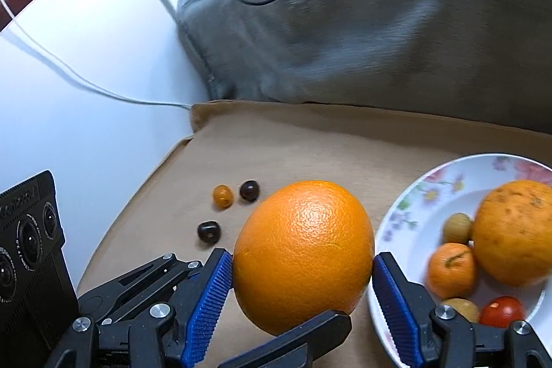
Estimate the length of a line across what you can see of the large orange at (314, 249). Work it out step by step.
Physical size ≈ 6.2 cm
Endpoints: (233, 274), (372, 232)
Size in the image = √((372 - 233)² + (274 - 232)²) = 145 px
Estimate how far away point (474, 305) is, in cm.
13.8
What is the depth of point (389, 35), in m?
0.205
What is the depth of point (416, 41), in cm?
19.0
